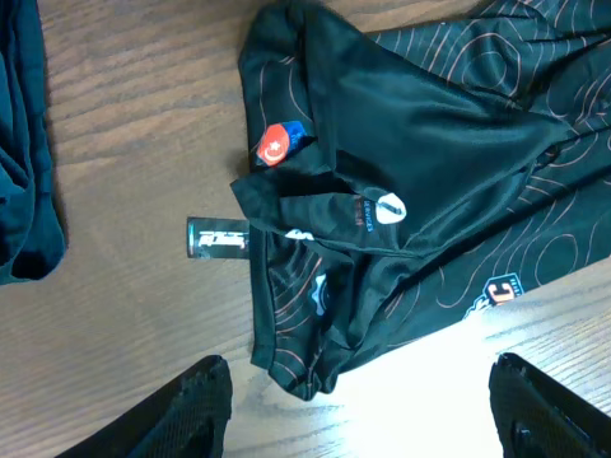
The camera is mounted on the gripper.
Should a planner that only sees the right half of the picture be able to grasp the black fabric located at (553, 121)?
yes
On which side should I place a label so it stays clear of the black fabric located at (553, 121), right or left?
left
